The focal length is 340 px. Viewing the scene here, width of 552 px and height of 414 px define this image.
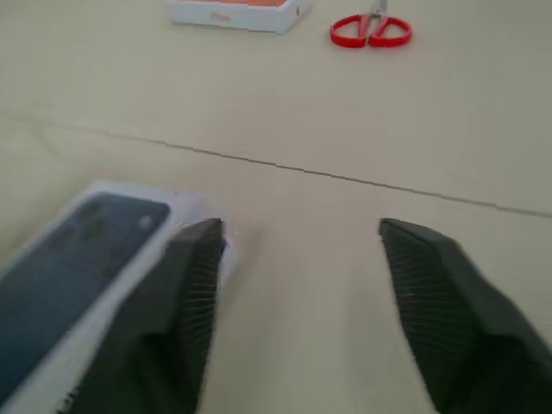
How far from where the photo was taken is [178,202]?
18.8 centimetres

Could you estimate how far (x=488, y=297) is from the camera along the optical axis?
0.205 feet

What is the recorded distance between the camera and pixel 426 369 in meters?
0.074

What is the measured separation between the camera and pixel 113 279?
157 millimetres

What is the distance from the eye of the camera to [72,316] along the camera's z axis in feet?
0.479

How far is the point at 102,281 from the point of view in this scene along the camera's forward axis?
0.516 feet

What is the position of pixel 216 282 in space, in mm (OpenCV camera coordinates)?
(-15, 21, 93)

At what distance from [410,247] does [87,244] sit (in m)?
0.160

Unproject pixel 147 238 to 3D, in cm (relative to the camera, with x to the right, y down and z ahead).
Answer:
(-6.3, 1.6, 17.2)

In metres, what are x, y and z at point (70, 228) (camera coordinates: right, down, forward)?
(-0.111, 0.012, 0.187)

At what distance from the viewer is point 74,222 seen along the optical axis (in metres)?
0.189

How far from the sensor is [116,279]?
0.157m

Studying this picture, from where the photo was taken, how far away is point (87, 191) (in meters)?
0.207
